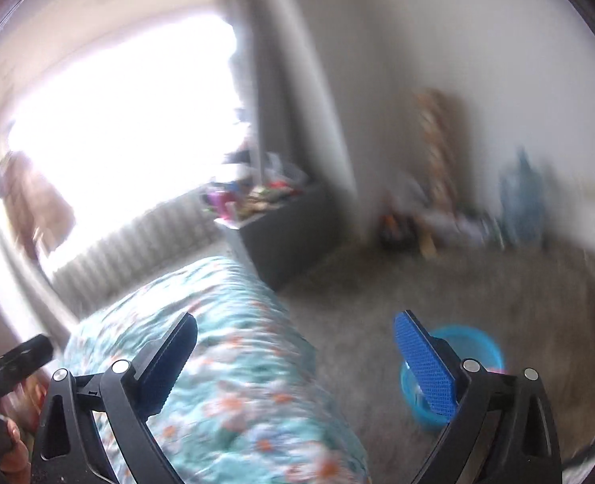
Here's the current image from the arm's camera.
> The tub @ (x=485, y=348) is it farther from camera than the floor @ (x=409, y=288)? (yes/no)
no
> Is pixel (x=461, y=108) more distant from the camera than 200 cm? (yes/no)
no
